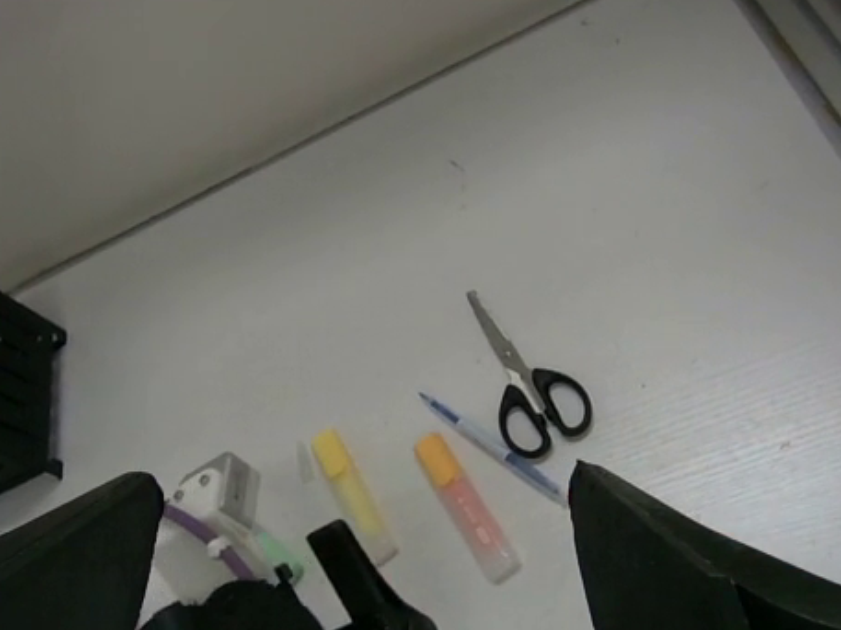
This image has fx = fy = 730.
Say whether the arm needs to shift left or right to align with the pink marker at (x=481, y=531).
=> Right.
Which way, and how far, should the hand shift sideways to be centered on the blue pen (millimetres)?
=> Right by 63 mm.
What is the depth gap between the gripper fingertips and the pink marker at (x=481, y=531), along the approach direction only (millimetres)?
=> 160 mm.
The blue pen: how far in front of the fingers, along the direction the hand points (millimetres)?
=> 243 mm.
